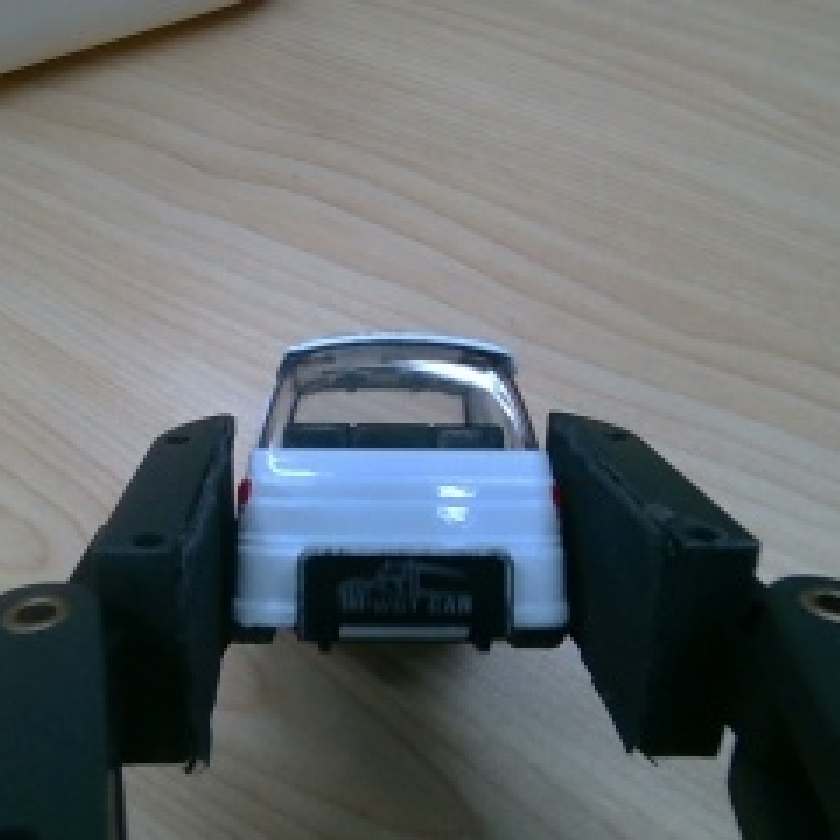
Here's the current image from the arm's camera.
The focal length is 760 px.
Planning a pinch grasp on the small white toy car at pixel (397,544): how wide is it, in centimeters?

about 4 cm

